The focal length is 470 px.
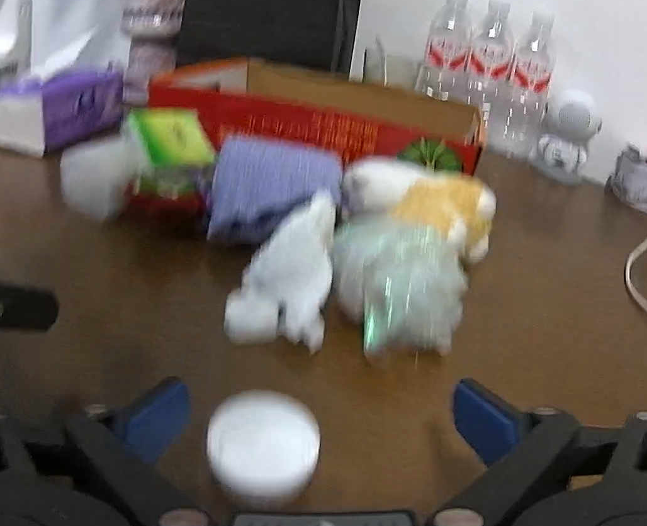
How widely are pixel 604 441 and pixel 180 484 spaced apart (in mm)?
140

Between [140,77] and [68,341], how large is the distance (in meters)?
0.631

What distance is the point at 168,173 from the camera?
0.293 meters

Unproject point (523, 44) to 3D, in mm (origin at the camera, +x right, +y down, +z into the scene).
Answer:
(282, -309, 565)

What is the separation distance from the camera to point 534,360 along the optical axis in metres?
0.242

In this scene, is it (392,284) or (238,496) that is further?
(392,284)

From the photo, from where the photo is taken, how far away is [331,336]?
0.239 metres

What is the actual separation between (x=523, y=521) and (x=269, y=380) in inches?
6.37

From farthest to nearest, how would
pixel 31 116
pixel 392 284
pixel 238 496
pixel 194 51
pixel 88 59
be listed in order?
pixel 88 59 → pixel 194 51 → pixel 31 116 → pixel 392 284 → pixel 238 496

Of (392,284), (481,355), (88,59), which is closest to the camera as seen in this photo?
(392,284)

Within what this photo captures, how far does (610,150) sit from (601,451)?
69.1 centimetres

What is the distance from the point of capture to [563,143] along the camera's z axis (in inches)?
23.03

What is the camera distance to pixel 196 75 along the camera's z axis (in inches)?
19.34

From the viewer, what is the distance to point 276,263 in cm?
23.5

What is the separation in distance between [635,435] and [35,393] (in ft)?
0.705

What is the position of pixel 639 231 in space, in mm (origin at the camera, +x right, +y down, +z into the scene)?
(381, -41, 472)

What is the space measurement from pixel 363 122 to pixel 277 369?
0.797 ft

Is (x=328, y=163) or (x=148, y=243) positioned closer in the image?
(x=148, y=243)

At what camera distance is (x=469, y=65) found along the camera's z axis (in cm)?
58.7

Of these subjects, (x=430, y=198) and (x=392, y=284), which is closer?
(x=392, y=284)

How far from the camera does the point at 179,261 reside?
0.279m

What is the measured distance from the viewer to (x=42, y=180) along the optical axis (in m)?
0.357

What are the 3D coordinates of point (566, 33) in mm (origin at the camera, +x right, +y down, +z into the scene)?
(354, -337, 556)
